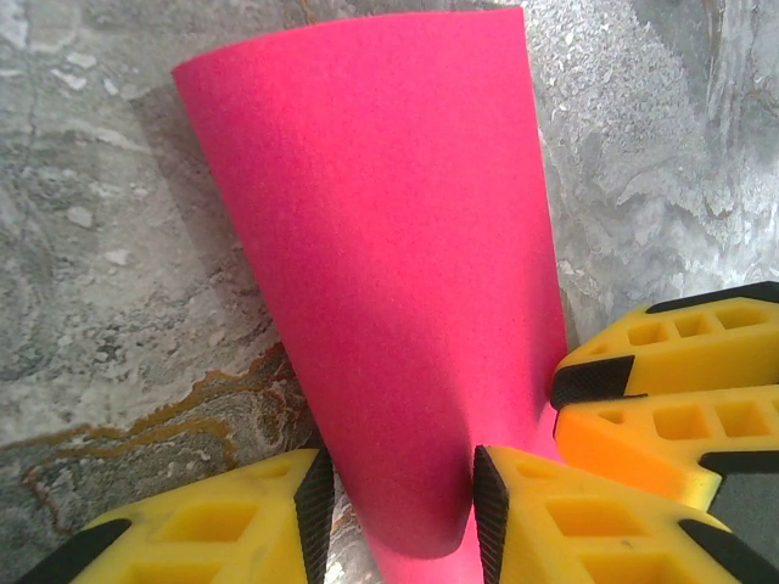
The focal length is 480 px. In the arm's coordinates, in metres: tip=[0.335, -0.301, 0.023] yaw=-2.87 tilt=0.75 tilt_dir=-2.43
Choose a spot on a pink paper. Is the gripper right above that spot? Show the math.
Pink paper: at (371, 149)
Where the gripper would land: (402, 472)
Error right in the image ≈ -0.012 m
Error up in the image ≈ 0.059 m
Image right, in the arm's axes = (cos(yaw), sin(yaw)) = (cos(-2.87), sin(-2.87)) = (-0.963, -0.268)
Image up, in the arm's axes = (-sin(yaw), cos(yaw)) = (0.268, -0.963)
Move = error right · image right + error up · image up = -0.012 · (-0.963, -0.268) + 0.059 · (0.268, -0.963) = (0.027, -0.054) m
New position = tip + move = (0.335, -0.301) + (0.027, -0.054) = (0.362, -0.355) m
Distance to move = √(0.027² + (-0.054)²) = 0.060 m
Lined up (within 0.02 m)? 0.060 ≥ 0.02, so no
